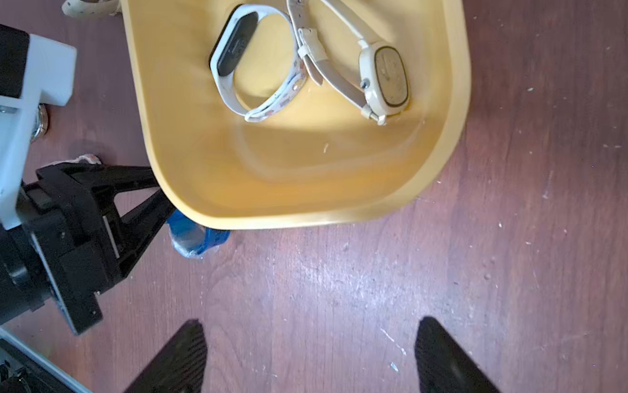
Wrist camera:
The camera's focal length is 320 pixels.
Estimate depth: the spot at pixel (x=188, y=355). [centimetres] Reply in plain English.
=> The estimated depth of the spot at pixel (x=188, y=355) from the camera is 8.1 cm.
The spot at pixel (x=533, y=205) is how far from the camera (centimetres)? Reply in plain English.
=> The camera is separated from the spot at pixel (x=533, y=205) by 15.6 cm.
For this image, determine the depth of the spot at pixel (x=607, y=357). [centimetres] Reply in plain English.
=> The scene depth at the spot at pixel (x=607, y=357) is 15.6 cm.
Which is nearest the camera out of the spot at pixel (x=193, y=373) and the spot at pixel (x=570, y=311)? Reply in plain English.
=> Comparing the spot at pixel (x=193, y=373) with the spot at pixel (x=570, y=311), the nearer to the camera is the spot at pixel (x=193, y=373).
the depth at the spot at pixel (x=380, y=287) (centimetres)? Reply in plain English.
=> Relative to the camera, the spot at pixel (x=380, y=287) sits at a depth of 19.9 cm.
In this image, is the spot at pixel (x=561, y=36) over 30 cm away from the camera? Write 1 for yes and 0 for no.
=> 0
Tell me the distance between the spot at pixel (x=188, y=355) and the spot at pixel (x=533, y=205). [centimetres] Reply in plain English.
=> The Euclidean distance from the spot at pixel (x=188, y=355) to the spot at pixel (x=533, y=205) measures 15.8 cm.
